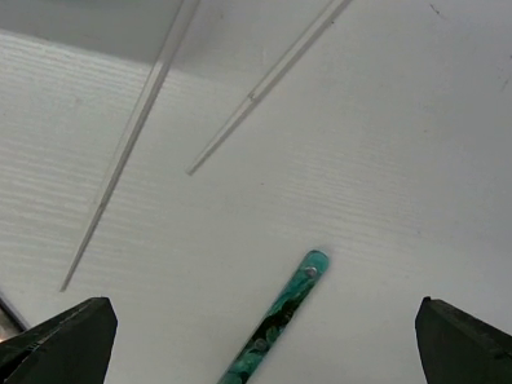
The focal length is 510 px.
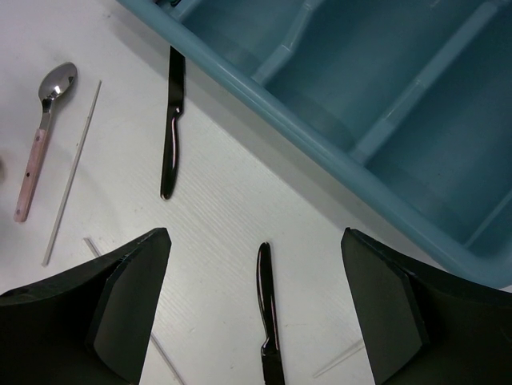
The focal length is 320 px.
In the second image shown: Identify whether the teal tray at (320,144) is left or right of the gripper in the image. right
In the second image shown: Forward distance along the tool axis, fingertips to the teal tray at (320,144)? about 4.1 inches
